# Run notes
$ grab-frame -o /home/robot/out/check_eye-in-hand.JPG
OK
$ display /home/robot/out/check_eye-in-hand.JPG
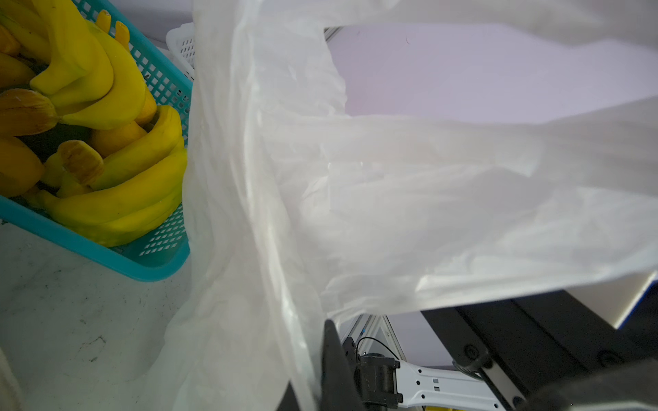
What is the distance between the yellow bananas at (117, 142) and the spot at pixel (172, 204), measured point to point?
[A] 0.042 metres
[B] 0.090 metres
B
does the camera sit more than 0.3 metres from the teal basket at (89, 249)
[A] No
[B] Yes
A
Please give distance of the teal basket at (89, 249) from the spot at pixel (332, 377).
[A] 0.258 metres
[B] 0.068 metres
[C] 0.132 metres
A
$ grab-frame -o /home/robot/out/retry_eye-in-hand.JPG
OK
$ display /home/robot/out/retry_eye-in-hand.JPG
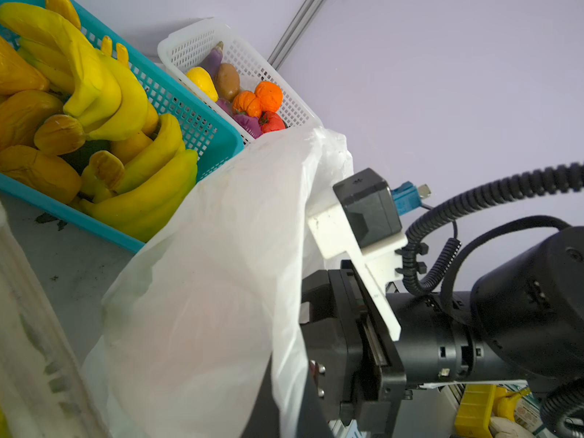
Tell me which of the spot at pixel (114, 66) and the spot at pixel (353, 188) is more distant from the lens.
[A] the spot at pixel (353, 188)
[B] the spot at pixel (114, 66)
B
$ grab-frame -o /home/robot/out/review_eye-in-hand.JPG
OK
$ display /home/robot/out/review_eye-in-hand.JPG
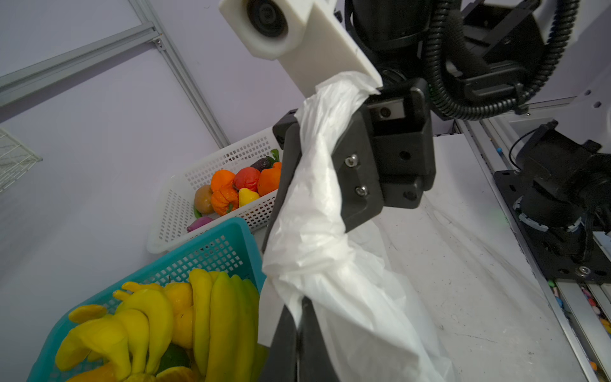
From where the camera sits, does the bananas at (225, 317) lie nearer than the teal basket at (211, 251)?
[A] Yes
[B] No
A
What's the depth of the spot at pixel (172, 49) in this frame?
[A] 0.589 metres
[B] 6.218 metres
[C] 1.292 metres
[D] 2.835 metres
A
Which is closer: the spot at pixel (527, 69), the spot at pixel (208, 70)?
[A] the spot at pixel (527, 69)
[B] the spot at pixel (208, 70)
A
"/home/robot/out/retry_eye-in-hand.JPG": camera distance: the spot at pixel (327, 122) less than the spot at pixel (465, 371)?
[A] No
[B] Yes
A
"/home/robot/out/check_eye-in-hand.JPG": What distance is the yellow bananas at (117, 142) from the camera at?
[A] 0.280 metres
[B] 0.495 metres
A
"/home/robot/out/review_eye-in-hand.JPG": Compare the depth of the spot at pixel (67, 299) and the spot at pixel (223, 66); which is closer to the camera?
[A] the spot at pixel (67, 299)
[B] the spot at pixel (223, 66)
A
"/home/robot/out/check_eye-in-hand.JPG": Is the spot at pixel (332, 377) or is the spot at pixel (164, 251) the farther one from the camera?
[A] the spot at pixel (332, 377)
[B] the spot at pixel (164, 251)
B
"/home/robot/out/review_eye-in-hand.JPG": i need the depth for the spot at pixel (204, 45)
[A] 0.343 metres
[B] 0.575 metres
B
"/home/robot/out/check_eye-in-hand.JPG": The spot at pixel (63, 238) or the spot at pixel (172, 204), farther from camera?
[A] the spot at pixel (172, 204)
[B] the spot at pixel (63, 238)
A
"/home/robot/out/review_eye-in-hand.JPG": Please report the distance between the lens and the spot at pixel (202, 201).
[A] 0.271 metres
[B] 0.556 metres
B
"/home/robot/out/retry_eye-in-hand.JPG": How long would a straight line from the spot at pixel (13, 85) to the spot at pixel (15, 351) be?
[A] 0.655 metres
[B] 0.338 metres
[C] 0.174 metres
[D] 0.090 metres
B
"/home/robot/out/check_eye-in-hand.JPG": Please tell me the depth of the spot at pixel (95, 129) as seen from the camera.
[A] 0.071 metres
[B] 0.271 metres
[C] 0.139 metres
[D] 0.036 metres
B
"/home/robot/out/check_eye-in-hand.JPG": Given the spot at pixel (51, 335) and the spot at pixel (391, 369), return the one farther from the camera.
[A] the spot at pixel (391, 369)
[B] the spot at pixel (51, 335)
A
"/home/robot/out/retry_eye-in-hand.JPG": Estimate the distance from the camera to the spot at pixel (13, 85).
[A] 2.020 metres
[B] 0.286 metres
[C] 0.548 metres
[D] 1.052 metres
B
